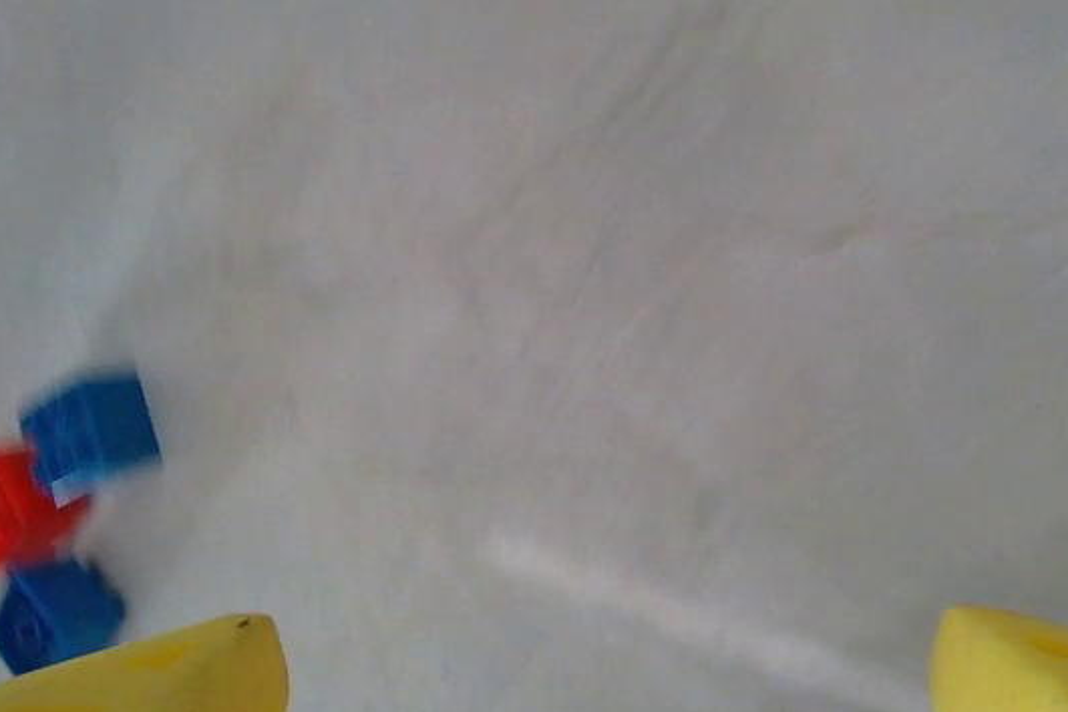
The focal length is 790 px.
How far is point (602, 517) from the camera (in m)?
0.185
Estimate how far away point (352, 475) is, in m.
0.219
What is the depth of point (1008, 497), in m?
0.147
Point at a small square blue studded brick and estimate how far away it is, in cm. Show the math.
Position in the image: (89, 431)
Opposite edges: (74, 381), (102, 480)
Size in the image = sqrt((102 - 74)^2 + (480 - 381)^2) = 103 px
Real size ≈ 3.2 cm
Distance = focal length * real size / size in the image = 790 * 3.2 / 103 = 24.5 cm
